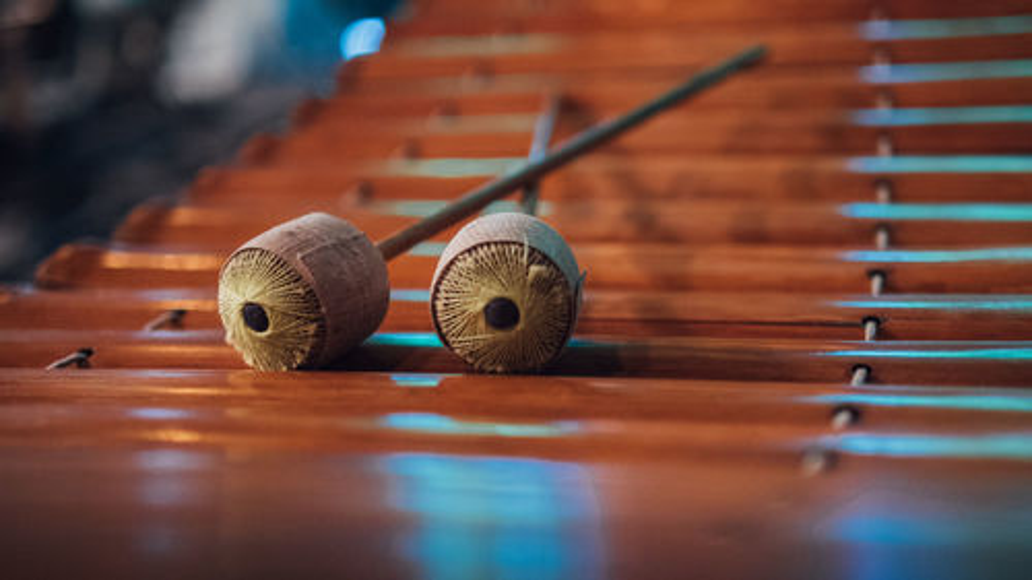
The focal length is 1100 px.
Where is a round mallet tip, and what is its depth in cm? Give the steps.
Pixel: (302, 294)
Endpoints: (226, 331), (380, 256)
Apparent size = √((380 − 226)² + (331 − 256)²) = 171 px
Real size ≈ 4.1 cm
Distance = focal length × real size / apparent size = 1100 × 4.1 / 171 = 26.4 cm
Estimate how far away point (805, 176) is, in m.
0.386
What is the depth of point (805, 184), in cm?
38.4
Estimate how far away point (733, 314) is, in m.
0.300
